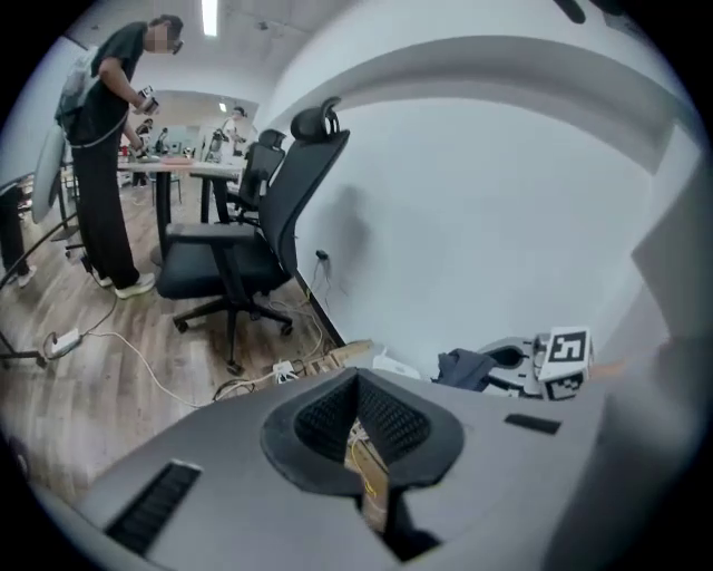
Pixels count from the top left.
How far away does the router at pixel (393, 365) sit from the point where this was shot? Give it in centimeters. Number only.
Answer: 52.5
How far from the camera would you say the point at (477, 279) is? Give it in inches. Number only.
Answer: 17.3
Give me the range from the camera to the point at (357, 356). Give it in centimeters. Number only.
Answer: 54.8
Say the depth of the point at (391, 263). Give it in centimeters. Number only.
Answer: 67.0
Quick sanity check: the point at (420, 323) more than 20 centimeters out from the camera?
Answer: yes
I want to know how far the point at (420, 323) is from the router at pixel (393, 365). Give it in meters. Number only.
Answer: 0.181
